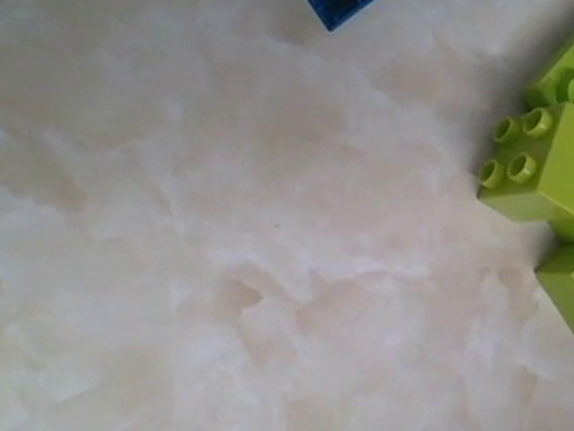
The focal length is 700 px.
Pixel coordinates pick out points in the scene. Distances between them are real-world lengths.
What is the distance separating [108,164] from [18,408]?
6.8cm

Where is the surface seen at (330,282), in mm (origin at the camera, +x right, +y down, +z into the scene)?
(14, 21, 214)

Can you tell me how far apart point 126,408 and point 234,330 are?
0.04m

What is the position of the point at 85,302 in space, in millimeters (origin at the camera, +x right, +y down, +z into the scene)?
(-53, 23, 191)

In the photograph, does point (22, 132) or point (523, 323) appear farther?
point (523, 323)

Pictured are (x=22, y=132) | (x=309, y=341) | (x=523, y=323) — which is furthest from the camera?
(x=523, y=323)

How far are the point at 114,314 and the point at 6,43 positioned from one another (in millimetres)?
76

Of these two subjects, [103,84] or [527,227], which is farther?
[527,227]

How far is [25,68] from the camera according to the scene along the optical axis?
0.623 ft

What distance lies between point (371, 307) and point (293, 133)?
0.06 meters

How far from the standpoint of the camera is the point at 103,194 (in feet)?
0.64

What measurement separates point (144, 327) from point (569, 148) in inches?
5.40

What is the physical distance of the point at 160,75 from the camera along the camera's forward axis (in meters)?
0.20

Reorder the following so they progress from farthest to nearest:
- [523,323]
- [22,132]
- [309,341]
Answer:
[523,323]
[309,341]
[22,132]

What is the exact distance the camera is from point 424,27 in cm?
23.1

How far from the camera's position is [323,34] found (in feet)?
0.72

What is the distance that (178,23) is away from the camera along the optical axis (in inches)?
8.03

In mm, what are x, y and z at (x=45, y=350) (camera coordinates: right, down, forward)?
(-63, 35, 187)

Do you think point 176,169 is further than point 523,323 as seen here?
No

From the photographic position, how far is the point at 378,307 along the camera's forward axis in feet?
0.72

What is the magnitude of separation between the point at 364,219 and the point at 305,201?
2.0cm

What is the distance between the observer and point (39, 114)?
0.624 feet

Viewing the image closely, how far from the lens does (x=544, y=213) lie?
0.720ft
